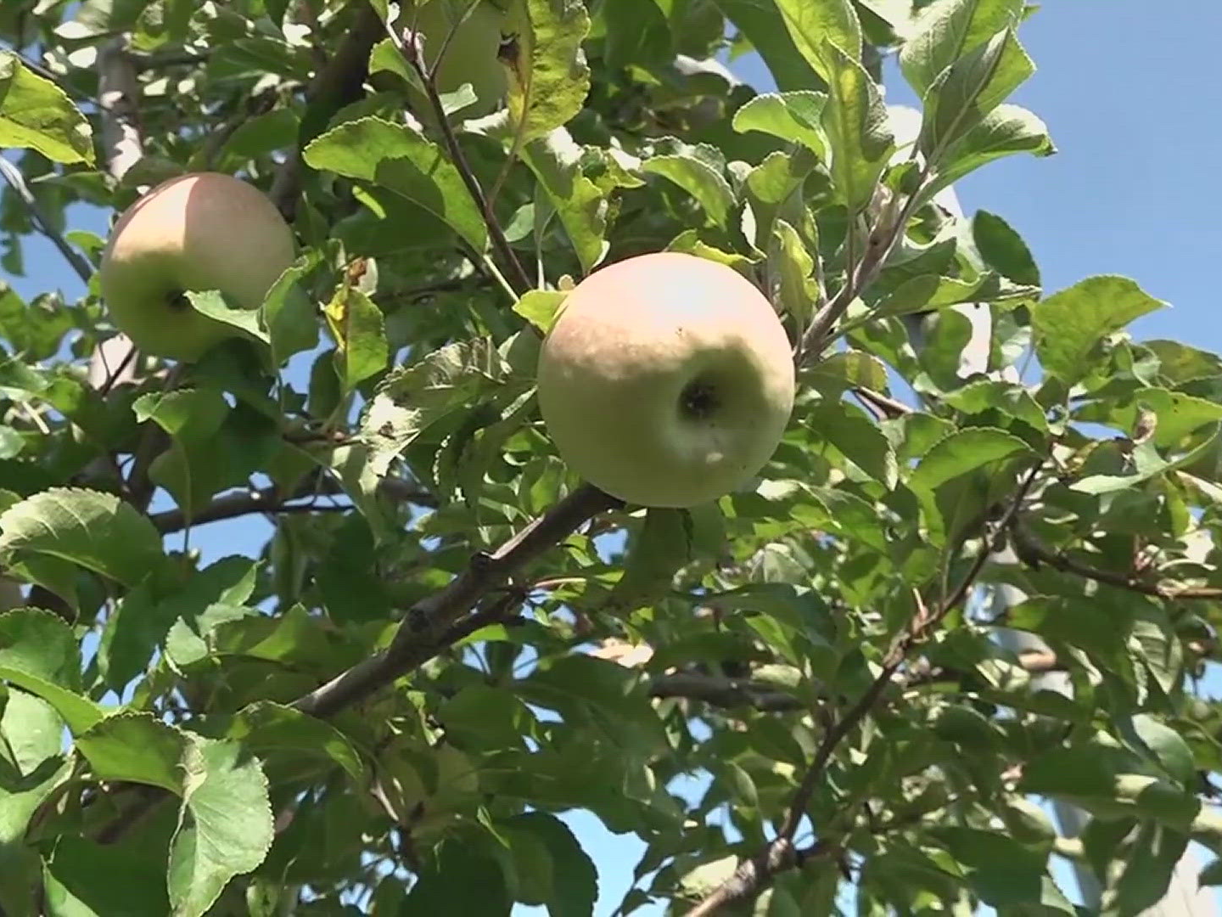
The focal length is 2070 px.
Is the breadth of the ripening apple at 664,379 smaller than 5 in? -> Yes.
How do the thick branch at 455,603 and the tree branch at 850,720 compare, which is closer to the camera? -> The thick branch.
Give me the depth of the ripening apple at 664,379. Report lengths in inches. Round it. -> 23 in.
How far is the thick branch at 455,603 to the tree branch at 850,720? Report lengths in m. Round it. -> 0.26 m.
